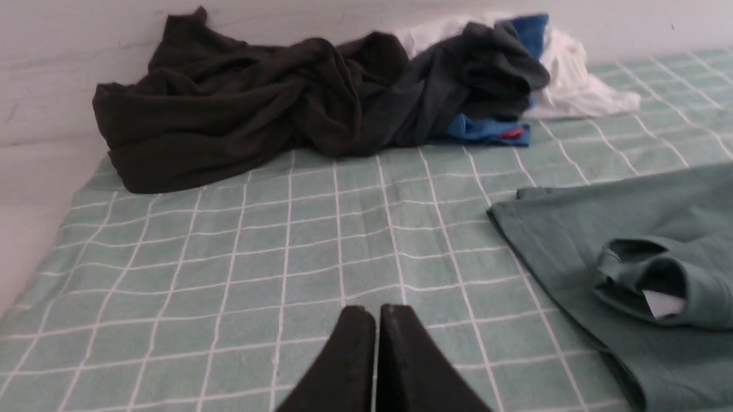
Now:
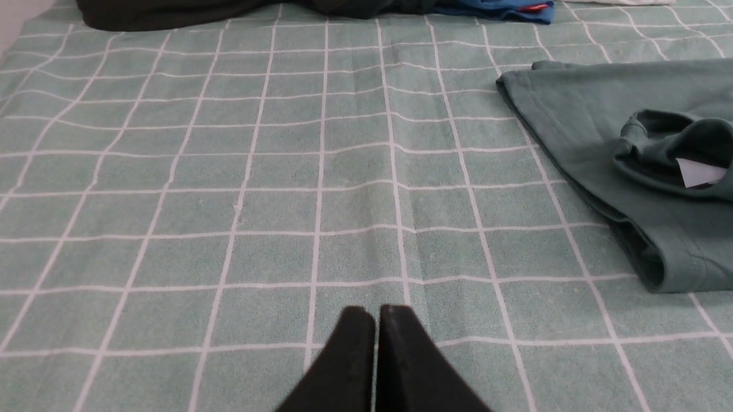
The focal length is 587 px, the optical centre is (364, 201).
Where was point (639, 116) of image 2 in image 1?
[611, 245]
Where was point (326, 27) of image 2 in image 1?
[334, 171]
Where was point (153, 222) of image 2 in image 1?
[205, 384]
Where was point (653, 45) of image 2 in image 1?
[622, 158]
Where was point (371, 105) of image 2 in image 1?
[380, 246]
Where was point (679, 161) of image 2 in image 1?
[645, 293]
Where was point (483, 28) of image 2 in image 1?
[470, 157]
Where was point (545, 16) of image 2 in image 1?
[523, 140]
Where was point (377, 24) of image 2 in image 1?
[378, 163]
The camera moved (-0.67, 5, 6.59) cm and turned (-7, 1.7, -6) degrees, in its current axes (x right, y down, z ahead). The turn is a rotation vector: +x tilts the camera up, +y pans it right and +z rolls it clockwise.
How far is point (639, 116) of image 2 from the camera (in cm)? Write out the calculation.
Same point in image 1: (611, 245)
Lens distortion: small
Without the rotation = (611, 245) rotated by (7, -1.7, 6) degrees = (588, 197)
Disparity in y = 197 - 116 = 81 px
Pixels from centre = 197 - 201 = -4 px
Depth = (focal length * move down - pixels from centre * move ahead) / disparity = (587 * 5 - (-4) * 6.59) / 81 = (2935 - (-26.36)) / 81 = 2961.36 / 81 = 36.6 cm
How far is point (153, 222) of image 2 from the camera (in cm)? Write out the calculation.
Same point in image 1: (205, 384)
Lens distortion: small
Without the rotation = (205, 384) rotated by (7, -1.7, 6) degrees = (177, 291)
Disparity in y = 291 - 222 = 69 px
Pixels from centre = 291 - 201 = 90 px
Depth = (focal length * move down - pixels from centre * move ahead) / disparity = (587 * 5 - 90 * 6.59) / 69 = (2935 - 593.1) / 69 = 2341.9 / 69 = 33.9 cm
